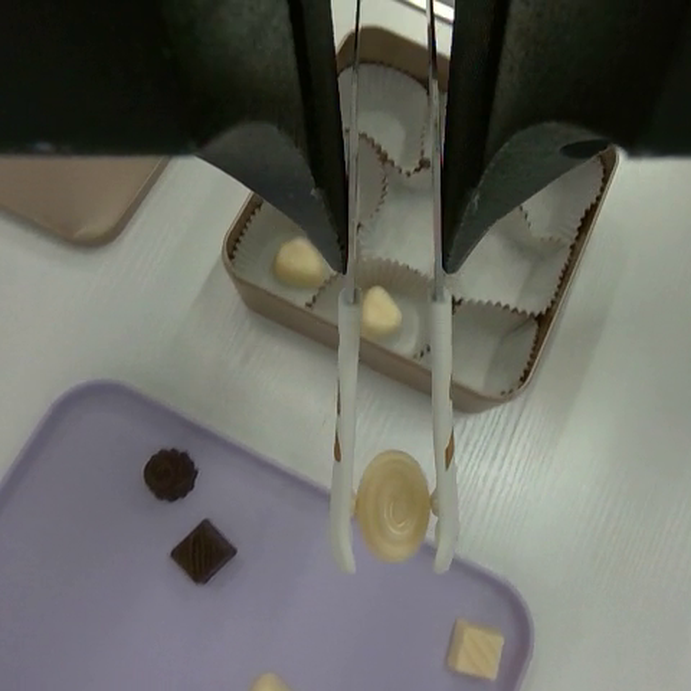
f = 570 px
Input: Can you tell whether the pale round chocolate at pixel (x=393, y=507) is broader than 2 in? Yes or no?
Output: No.
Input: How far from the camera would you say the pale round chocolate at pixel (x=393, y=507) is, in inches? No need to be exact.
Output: 7 in.
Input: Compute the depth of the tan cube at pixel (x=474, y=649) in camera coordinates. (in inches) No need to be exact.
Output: 12 in.
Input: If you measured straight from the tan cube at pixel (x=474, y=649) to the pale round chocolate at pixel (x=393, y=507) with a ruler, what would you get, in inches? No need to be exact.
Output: 7 in.
